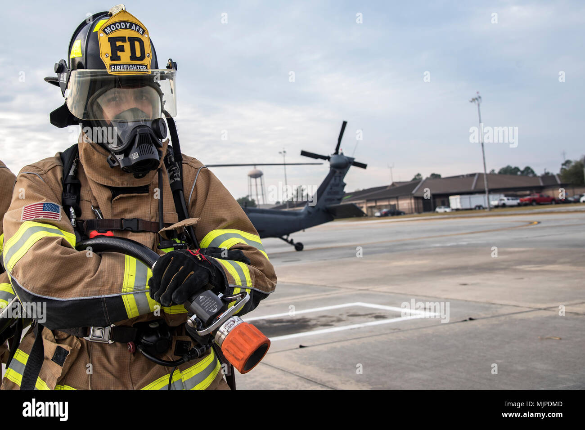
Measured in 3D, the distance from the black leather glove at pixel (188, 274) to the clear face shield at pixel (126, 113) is 0.52 metres.
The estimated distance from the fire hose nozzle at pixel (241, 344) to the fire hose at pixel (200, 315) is 0.12 metres.
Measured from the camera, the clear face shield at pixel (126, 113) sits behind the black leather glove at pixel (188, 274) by 0.31 metres.
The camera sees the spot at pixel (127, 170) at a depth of 1.67 metres.
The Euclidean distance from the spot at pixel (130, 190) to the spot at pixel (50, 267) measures 0.33 metres.
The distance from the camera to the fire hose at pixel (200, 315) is 1.43 metres.
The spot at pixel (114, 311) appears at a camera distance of 1.49 metres.
